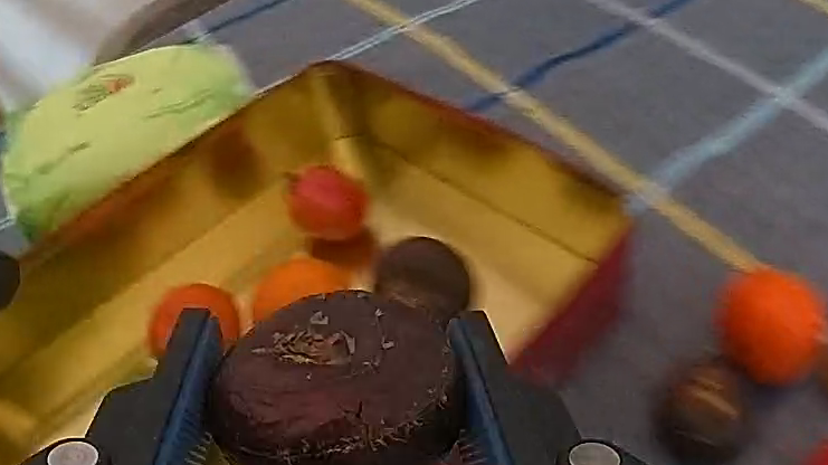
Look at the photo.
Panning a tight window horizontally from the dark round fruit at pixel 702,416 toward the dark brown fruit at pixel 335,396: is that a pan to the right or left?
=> Left.
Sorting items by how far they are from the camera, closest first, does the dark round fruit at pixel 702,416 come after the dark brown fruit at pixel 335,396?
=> Yes.
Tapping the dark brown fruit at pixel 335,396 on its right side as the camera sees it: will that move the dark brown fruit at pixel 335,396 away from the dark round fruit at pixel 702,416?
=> Yes.
